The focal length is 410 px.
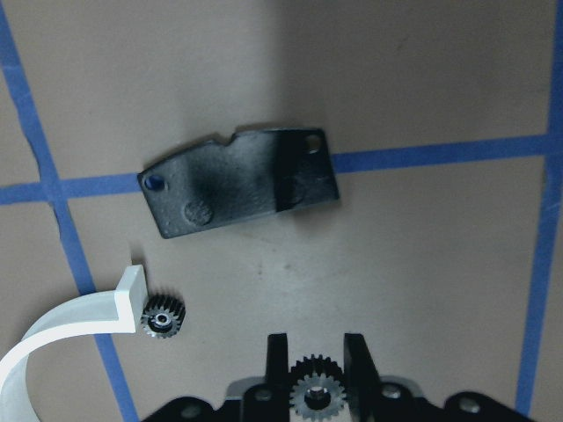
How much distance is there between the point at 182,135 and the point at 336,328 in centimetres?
13.3

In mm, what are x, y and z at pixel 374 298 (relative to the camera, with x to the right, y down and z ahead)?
(49, 47, 222)

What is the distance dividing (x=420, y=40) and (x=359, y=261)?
0.355ft

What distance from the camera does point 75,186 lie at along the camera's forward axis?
19.9cm

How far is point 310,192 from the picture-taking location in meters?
0.189

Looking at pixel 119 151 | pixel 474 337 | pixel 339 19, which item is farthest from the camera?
pixel 474 337

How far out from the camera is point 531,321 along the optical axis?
22.7 centimetres

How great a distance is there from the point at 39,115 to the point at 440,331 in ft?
0.763

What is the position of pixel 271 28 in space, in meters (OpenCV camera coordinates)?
(-0.005, -0.078, 0.173)

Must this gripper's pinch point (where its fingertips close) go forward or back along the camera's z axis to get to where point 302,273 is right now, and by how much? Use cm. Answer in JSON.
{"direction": "forward", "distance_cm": 5.6}

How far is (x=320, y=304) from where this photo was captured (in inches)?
8.79

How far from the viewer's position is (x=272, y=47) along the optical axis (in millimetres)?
175

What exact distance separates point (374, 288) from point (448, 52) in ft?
0.396

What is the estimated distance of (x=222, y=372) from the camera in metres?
0.241

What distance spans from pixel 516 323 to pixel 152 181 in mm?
210

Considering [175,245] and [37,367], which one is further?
[37,367]

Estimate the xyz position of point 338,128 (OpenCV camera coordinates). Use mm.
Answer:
(25, -39, 188)

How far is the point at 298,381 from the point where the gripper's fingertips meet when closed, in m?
0.019

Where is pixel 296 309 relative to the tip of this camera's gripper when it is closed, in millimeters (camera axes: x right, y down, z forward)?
(-5, -4, 64)

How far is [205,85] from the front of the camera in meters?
0.181

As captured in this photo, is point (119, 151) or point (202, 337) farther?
point (202, 337)

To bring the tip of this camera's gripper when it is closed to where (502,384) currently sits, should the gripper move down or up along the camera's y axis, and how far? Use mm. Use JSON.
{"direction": "down", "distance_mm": 46}

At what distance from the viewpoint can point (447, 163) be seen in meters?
0.194

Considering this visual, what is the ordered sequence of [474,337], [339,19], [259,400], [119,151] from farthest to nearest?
[474,337]
[119,151]
[339,19]
[259,400]

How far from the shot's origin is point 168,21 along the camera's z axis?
6.77 inches

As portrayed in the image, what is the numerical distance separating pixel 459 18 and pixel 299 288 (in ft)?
0.484

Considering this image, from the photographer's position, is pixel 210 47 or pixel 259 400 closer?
pixel 259 400
